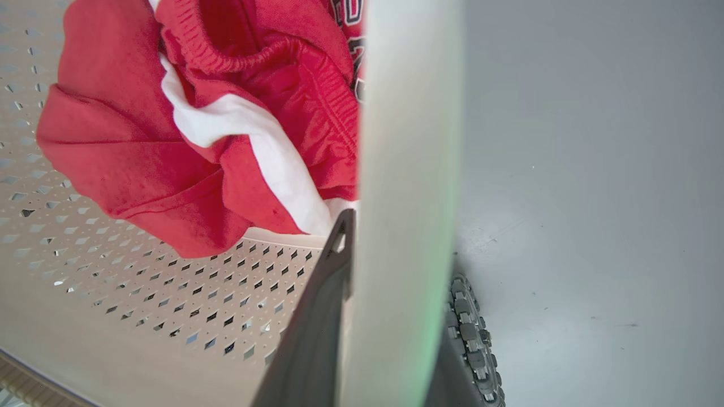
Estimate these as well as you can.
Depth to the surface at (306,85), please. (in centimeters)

approximately 15.2 centimeters

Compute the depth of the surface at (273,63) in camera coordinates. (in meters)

approximately 0.145 meters

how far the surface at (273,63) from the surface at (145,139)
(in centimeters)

approximately 8.1 centimeters

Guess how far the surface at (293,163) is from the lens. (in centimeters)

approximately 14.2 centimeters

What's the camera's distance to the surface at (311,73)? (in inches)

approximately 5.9 inches

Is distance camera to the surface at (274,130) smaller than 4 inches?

no

